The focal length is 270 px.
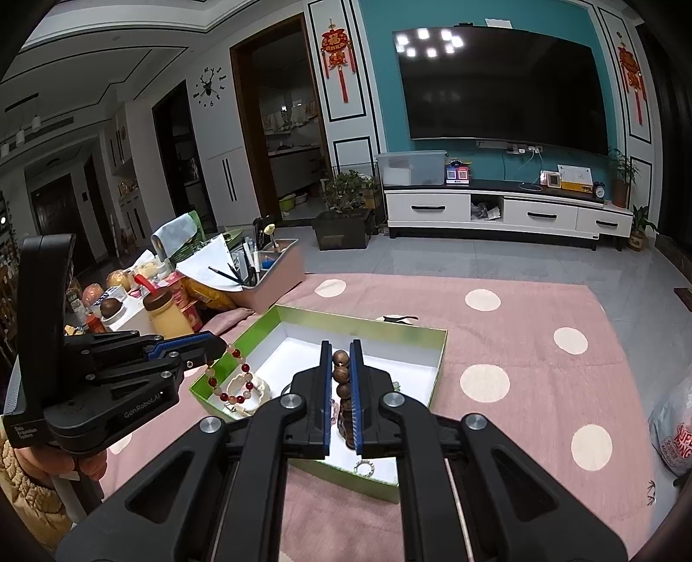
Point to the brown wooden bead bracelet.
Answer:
(341, 381)

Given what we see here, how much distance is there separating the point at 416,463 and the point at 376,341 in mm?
323

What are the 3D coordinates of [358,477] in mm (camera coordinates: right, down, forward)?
(13, 162, 176)

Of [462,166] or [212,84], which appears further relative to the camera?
[212,84]

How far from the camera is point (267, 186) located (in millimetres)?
2681

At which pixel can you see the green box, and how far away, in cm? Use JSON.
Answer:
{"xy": [368, 322], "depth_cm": 35.8}

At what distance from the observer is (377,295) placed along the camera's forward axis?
541mm

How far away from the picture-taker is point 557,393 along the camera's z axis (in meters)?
0.247

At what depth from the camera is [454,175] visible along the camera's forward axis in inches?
63.87

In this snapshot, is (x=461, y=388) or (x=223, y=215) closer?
(x=461, y=388)

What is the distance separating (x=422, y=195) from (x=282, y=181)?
2067 millimetres

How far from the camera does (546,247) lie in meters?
1.463

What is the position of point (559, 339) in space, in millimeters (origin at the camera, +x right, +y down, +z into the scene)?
(362, 97, 325)

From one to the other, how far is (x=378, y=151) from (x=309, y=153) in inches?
80.67

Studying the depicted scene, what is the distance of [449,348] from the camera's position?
378mm

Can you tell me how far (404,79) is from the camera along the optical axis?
151.4 centimetres

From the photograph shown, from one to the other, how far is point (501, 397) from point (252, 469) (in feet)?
1.122

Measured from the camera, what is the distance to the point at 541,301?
16.28 inches

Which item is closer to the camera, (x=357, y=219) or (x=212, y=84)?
(x=357, y=219)
